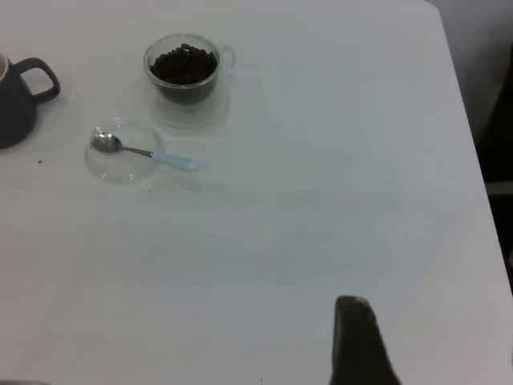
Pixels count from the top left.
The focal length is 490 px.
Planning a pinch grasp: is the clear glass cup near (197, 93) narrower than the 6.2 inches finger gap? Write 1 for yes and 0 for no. 1
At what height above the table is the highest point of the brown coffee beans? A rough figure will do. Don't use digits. three inches
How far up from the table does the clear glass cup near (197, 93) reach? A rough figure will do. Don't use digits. three inches
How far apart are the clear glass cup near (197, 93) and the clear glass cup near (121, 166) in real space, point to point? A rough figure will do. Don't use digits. five inches
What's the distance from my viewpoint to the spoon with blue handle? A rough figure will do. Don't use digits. twenty-two inches
